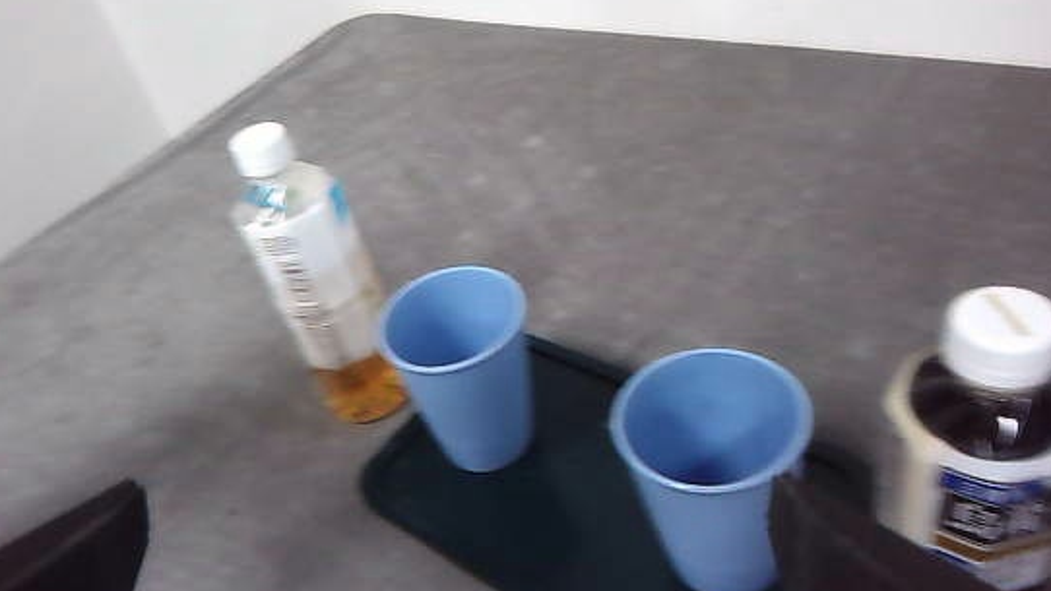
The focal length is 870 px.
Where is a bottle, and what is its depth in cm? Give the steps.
Position in the image: (293, 216)
Edges: (272, 293), (364, 247)
Size in pixels = √((364 - 272)² + (293 - 247)²) = 103 px
Actual size ≈ 6.1 cm
Distance from the camera = focal length · actual size / size in pixels = 870 · 6.1 / 103 = 51.5 cm
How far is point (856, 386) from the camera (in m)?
0.51
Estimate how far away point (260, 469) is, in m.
0.58
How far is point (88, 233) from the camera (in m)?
0.87
